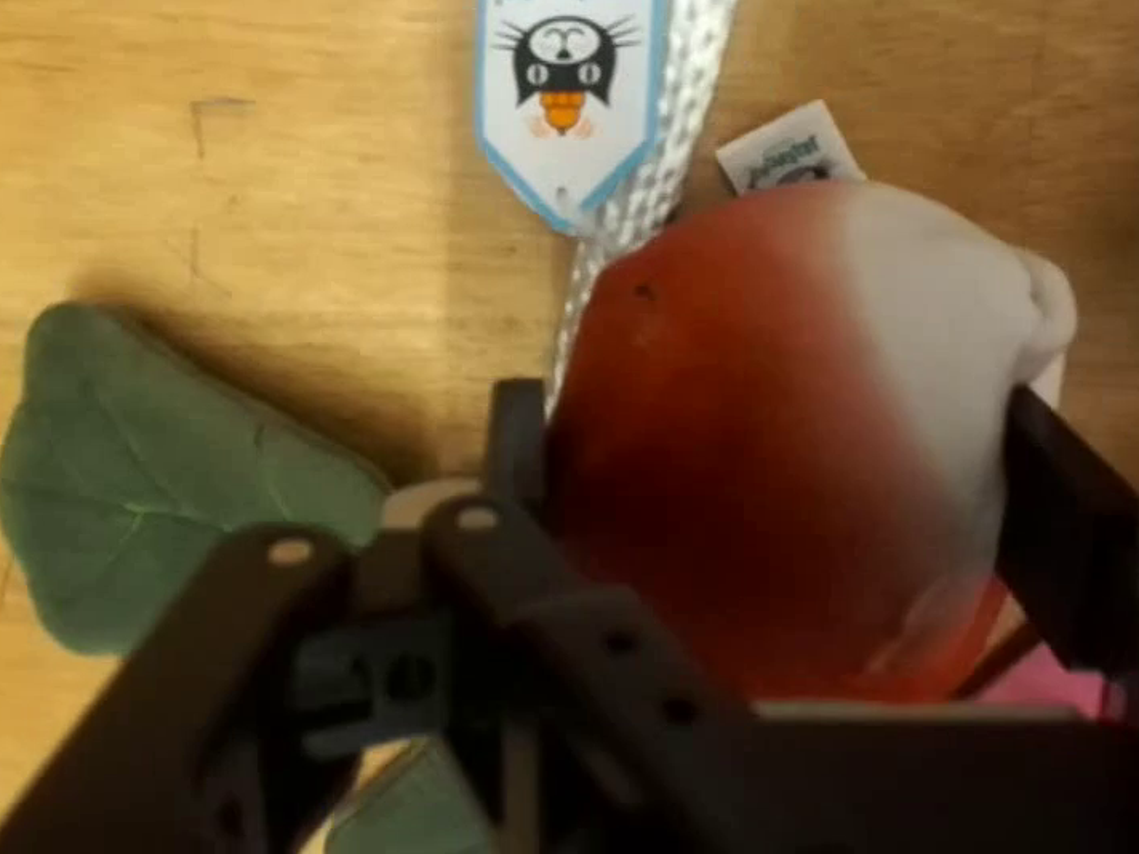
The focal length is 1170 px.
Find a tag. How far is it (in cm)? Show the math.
Position in the image: (571, 3)
Endpoints: (477, 53), (661, 59)
Span in pixels = sqrt((661 - 477)^2 + (59 - 53)^2) = 184 px
Actual span ≈ 2.9 cm
Depth = focal length * actual span / span in pixels = 1170 * 2.9 / 184 = 18.4 cm
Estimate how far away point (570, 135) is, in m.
0.184
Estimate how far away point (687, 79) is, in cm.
18.6
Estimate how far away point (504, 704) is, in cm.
10.1
